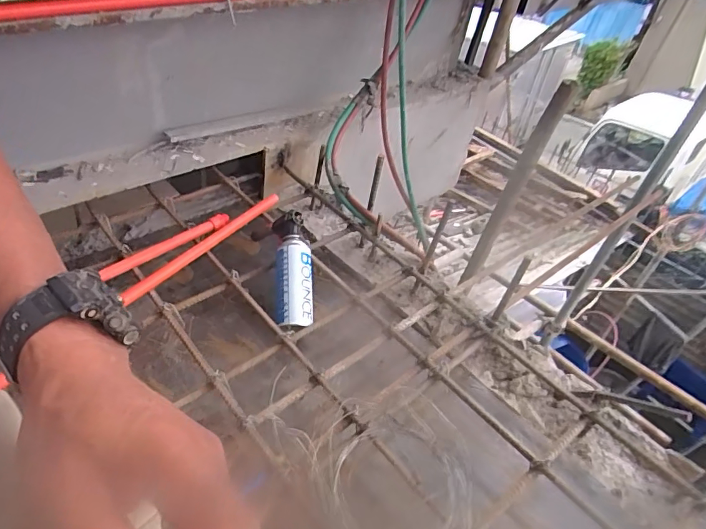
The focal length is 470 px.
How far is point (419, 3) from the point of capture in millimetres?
1181

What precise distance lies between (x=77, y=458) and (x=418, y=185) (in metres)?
1.67

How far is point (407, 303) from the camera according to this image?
956 mm

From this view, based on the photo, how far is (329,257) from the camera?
1.03m

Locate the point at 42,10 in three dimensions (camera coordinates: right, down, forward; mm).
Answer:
(-444, -363, 623)

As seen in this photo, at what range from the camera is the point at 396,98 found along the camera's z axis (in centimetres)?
133.7

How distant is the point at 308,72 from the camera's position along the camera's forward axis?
3.939ft

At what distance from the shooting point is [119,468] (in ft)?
0.58

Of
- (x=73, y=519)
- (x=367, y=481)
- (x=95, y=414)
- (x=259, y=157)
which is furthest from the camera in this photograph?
(x=259, y=157)

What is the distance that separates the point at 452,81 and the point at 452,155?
0.25 metres

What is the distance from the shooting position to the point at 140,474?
17.8cm

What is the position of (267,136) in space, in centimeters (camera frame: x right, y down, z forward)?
(-20.5, -29.8, 108.6)

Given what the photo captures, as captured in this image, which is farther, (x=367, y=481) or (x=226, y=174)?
(x=226, y=174)

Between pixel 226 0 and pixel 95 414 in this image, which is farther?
pixel 226 0

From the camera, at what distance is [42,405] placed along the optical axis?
0.19 meters

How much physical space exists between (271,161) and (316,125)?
0.17 meters

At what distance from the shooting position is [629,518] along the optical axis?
0.71 metres

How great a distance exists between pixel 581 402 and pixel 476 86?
41.75 inches

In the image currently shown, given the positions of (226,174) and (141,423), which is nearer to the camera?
(141,423)

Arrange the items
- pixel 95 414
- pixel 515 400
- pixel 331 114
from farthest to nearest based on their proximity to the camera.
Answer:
pixel 331 114 > pixel 515 400 > pixel 95 414

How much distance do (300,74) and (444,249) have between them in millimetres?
1892

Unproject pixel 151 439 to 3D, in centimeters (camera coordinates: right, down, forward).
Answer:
(-8.4, 7.3, 18.5)

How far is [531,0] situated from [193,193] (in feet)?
3.79
